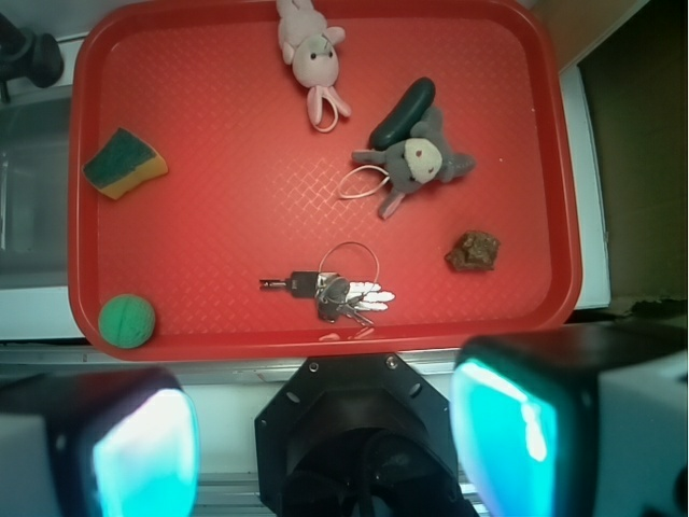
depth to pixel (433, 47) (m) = 0.307
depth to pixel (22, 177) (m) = 0.302
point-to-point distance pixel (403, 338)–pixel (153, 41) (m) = 0.336
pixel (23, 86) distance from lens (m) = 0.304
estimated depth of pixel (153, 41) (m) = 0.300
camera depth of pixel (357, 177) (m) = 0.297
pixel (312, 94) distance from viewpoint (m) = 0.286
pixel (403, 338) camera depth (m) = 0.278
